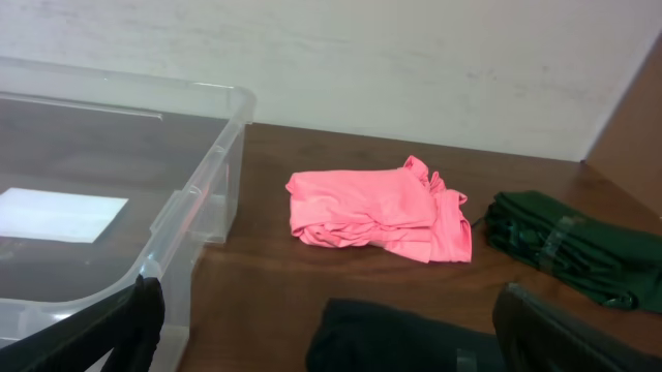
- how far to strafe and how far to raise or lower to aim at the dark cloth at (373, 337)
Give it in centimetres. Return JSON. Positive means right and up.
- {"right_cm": 3.3, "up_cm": -13.4}
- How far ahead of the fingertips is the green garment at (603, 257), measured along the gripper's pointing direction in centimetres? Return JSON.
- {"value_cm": 19.9}
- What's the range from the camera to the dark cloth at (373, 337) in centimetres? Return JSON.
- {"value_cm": 24.7}
